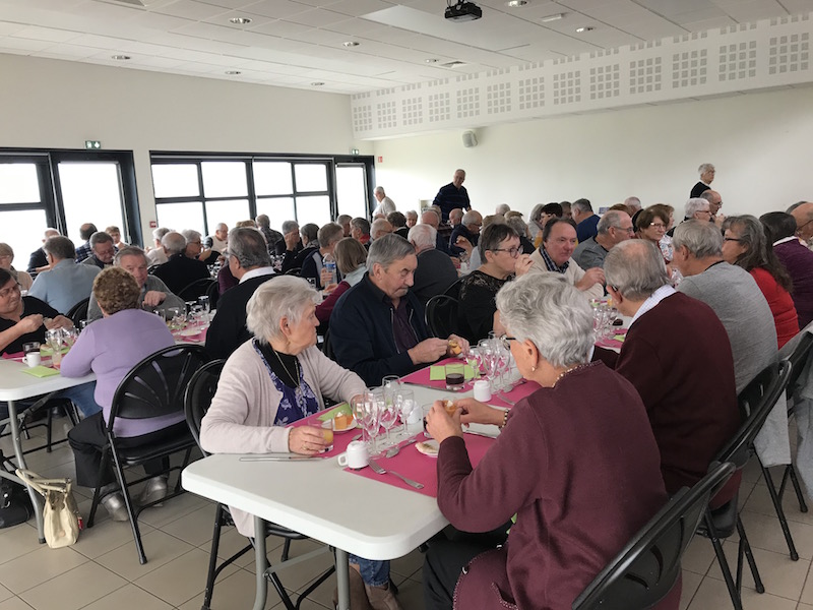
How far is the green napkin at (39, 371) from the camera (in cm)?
316.0
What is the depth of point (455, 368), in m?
2.715
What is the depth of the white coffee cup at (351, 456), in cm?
182.3
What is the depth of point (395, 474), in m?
1.794
